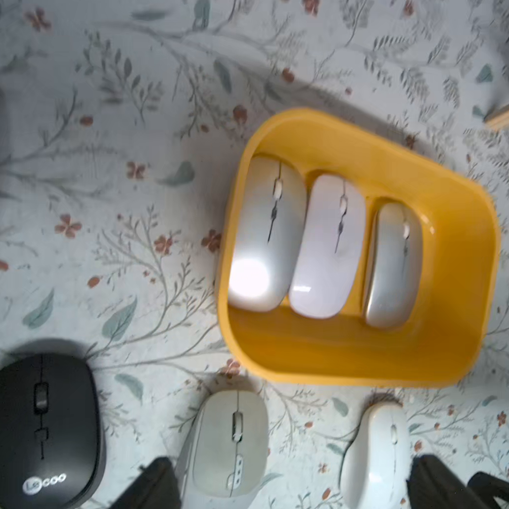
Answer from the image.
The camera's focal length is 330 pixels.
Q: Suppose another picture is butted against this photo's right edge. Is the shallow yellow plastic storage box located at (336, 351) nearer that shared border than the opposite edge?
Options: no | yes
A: yes
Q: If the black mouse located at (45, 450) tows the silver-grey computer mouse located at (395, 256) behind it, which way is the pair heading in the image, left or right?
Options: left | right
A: left
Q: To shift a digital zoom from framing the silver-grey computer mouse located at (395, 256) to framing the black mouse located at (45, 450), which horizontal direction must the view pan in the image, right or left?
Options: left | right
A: left
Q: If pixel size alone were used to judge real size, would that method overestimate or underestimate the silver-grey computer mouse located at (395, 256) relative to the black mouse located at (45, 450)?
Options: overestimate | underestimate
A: underestimate
